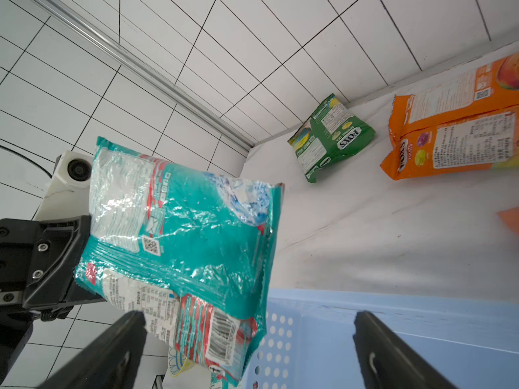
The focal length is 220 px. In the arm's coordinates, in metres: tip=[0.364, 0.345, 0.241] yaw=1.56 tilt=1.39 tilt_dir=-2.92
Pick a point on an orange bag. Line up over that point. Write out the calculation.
Orange bag: at (493, 119)
Spot straight below the gripper: (446, 386)
Gap right in the image ≈ 0.155 m
Gap up in the image ≈ 0.178 m
Image right, in the arm's axes = (cos(yaw), sin(yaw)) = (cos(1.56), sin(1.56)) = (0.011, 1.000)
Image up, in the arm's axes = (-sin(yaw), cos(yaw)) = (-1.000, 0.011)
Move = gap right × image right + gap up × image up = 0.155 × (0.011, 1.000) + 0.178 × (-1.000, 0.011) = (-0.176, 0.157) m
New position = tip + move = (0.364, 0.345) + (-0.176, 0.157) = (0.188, 0.502) m
Length of the move = √((-0.176)² + 0.157²) = 0.236 m
Lined up before the move (within 0.02 m)? 0.236 ≥ 0.02, so no
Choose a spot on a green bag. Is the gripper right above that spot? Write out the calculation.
Green bag: at (331, 137)
Spot straight below the gripper: (446, 386)
Gap right in the image ≈ 0.011 m, after correcting for the viewing angle (in raw pixels, the point is left of the landing spot)
Gap up in the image ≈ 0.343 m
Image right, in the arm's axes = (cos(yaw), sin(yaw)) = (cos(1.56), sin(1.56)) = (0.011, 1.000)
Image up, in the arm's axes = (-sin(yaw), cos(yaw)) = (-1.000, 0.011)
Move = gap right × image right + gap up × image up = 0.011 × (0.011, 1.000) + 0.343 × (-1.000, 0.011) = (-0.343, 0.015) m
New position = tip + move = (0.364, 0.345) + (-0.343, 0.015) = (0.021, 0.360) m
Length of the move = √((-0.343)² + 0.015²) = 0.343 m
Lined up (within 0.02 m)? 0.343 ≥ 0.02, so no
